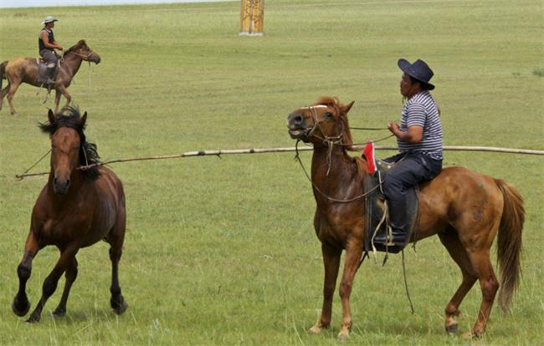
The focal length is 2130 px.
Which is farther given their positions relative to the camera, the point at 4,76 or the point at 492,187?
the point at 4,76

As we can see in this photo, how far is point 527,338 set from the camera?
59.1ft

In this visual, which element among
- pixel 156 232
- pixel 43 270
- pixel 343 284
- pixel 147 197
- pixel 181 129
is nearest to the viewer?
pixel 343 284

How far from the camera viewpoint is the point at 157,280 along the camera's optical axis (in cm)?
2361

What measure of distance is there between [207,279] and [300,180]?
15817mm

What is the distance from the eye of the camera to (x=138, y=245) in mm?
27734

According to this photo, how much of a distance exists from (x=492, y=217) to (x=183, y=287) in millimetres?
4909

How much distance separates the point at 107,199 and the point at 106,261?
531 centimetres

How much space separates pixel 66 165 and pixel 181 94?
5313 cm

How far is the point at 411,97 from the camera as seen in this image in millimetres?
19125

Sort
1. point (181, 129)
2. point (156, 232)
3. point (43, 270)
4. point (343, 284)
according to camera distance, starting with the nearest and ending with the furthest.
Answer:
point (343, 284)
point (43, 270)
point (156, 232)
point (181, 129)

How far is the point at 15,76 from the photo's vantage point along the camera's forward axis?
61.2 meters

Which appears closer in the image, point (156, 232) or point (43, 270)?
point (43, 270)

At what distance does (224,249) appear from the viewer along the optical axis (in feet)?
89.6

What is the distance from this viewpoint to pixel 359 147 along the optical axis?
1934 centimetres

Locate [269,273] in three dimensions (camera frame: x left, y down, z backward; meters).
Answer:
(0.02, 1.17, -24.66)

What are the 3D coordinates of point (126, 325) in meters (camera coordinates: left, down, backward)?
(1.29, 1.36, -18.98)

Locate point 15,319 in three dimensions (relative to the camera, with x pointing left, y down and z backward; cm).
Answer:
(233, 133, -1939)

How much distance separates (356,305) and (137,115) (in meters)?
39.7

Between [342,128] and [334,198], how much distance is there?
0.62 m

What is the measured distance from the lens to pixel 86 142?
64.4ft

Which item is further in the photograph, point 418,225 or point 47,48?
point 47,48

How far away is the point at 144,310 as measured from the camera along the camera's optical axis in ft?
68.1
